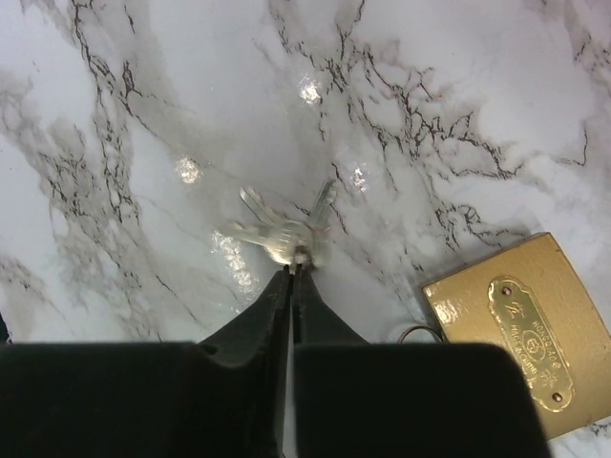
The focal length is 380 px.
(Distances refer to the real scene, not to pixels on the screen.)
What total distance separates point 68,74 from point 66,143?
32 millimetres

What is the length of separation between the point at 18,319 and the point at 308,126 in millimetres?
156

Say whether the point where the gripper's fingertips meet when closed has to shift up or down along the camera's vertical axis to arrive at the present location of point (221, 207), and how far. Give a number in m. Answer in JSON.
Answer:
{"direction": "up", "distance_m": 0.030}

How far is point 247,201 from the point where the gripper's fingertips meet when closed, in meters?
0.04

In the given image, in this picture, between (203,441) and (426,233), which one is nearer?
(203,441)

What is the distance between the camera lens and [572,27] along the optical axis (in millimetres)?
147

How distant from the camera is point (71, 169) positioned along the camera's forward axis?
0.548 feet

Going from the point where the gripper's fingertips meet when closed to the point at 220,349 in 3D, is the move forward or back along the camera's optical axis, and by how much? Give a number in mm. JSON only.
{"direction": "back", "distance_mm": 74}

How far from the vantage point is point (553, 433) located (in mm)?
130

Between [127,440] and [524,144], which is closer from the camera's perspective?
[127,440]

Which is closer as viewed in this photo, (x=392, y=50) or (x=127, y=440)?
(x=127, y=440)

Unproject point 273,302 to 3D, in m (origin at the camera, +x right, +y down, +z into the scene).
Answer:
(-0.010, 0.020, 0.107)

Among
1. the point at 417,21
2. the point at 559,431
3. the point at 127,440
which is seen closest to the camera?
the point at 127,440

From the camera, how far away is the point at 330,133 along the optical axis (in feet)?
0.51

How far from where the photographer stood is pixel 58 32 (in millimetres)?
170

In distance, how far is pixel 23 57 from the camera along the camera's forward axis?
0.563 ft

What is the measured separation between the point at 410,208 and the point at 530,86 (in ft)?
0.22

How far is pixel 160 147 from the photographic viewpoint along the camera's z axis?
0.534 feet

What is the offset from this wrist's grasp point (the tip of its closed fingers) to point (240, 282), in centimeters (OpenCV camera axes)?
(-2.2, 0.2, 0.8)

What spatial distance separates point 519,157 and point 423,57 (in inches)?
2.21

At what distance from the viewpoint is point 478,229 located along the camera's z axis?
5.83 inches

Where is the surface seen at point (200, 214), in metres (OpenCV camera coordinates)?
(-0.046, -0.007, 0.160)

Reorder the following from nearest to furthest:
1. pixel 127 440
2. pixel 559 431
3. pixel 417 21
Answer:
pixel 127 440 → pixel 559 431 → pixel 417 21

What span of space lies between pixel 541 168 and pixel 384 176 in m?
0.06

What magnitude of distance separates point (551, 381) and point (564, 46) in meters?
0.13

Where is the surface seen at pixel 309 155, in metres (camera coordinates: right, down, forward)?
(0.001, -0.032, 0.156)

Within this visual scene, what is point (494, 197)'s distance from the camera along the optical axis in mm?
148
